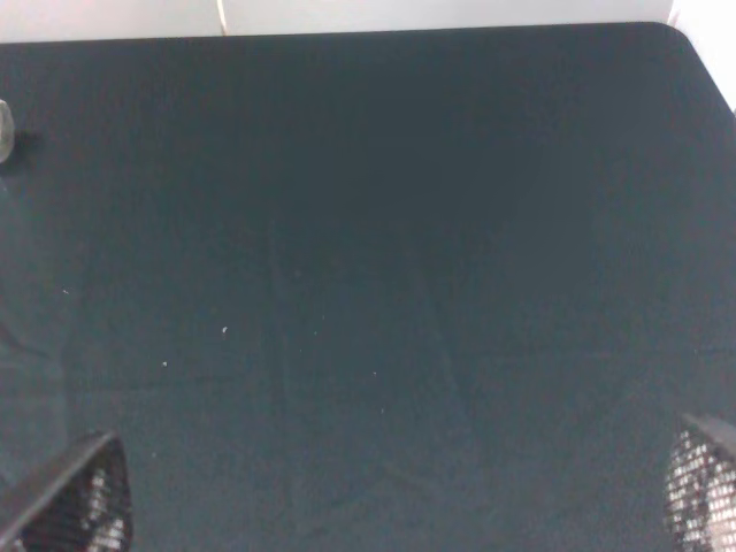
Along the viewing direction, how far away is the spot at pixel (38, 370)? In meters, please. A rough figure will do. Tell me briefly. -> About 0.42 meters.
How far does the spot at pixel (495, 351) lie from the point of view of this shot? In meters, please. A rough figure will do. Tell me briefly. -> About 0.43 meters from the camera.
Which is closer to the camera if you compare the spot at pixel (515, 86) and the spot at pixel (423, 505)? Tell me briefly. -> The spot at pixel (423, 505), by the look of it.
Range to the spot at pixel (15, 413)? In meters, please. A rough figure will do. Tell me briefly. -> 0.40 meters, roughly.
